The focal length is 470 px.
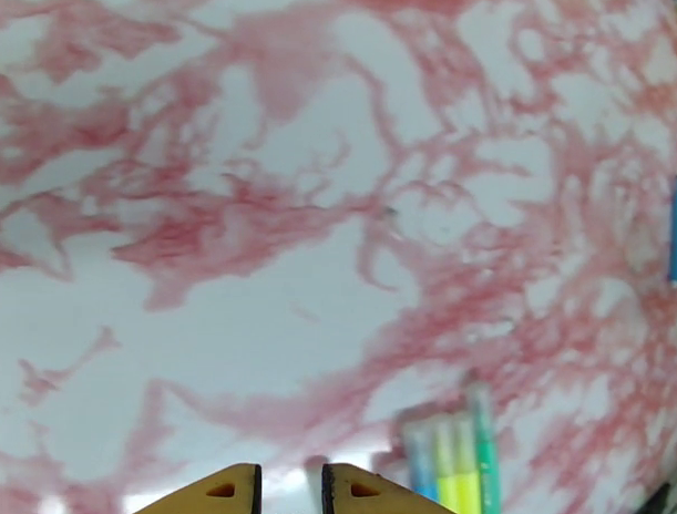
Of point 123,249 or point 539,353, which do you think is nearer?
point 123,249

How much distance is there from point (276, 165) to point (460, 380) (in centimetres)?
15.4

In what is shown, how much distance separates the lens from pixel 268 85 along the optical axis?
0.201 m

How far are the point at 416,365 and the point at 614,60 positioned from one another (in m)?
0.344

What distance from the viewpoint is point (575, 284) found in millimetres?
305

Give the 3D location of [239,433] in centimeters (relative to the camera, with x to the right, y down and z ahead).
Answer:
(-4.3, 7.9, 19.6)

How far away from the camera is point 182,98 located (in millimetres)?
183

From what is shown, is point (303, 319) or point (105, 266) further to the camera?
point (303, 319)

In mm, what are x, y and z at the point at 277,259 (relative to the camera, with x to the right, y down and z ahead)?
(-26, 1, 204)

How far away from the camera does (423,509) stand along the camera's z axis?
0.071m

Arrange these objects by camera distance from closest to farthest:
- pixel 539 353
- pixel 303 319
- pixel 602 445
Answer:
pixel 303 319
pixel 539 353
pixel 602 445

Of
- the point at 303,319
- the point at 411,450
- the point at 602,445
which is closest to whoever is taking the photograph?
the point at 303,319

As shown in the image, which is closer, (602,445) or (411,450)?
(411,450)

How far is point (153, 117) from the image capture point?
0.178 metres

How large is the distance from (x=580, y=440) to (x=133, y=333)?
1.106 ft

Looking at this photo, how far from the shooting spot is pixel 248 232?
19.8cm

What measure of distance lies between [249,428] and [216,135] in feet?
0.422

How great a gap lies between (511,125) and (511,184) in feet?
0.124

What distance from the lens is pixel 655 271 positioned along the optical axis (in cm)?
37.7

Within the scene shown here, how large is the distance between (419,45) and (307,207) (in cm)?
11.6

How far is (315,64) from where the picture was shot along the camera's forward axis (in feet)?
0.693

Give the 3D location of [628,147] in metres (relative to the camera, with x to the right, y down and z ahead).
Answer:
(0.265, -0.096, 0.351)

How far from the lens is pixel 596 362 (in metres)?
0.323
